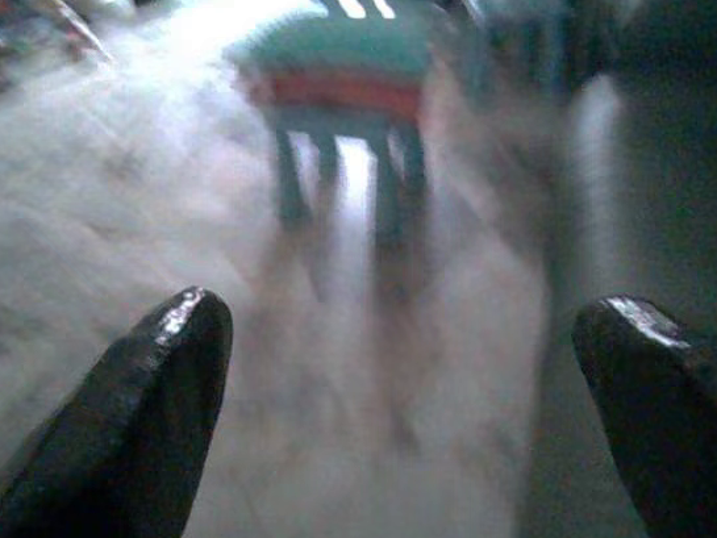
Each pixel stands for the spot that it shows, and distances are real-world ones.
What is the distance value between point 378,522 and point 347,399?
0.23m

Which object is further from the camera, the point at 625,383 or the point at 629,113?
the point at 629,113

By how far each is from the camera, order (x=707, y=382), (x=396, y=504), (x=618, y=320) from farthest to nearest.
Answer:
(x=396, y=504), (x=618, y=320), (x=707, y=382)

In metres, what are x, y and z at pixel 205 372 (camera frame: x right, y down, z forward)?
(-0.024, 0.017, 0.086)

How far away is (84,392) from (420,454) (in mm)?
908

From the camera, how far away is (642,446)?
3.17 inches

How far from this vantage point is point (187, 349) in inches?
3.11

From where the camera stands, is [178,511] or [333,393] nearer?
[178,511]

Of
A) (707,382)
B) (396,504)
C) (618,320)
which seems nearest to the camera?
(707,382)

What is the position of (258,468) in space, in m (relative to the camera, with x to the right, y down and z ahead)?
(-0.170, 0.340, 0.907)

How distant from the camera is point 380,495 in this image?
864 mm

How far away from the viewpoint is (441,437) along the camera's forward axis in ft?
3.06

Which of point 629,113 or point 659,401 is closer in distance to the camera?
point 659,401

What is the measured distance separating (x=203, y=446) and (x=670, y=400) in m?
0.07

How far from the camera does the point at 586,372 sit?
101 mm

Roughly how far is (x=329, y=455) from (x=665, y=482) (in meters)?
0.90

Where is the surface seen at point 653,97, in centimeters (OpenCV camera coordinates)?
(47.8, -27.7, 86.8)

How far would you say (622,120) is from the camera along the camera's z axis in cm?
86.3

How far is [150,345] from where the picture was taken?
77 mm

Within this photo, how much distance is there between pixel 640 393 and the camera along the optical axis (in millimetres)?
80

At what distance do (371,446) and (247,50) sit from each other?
87.2cm

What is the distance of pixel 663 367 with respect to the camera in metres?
0.07
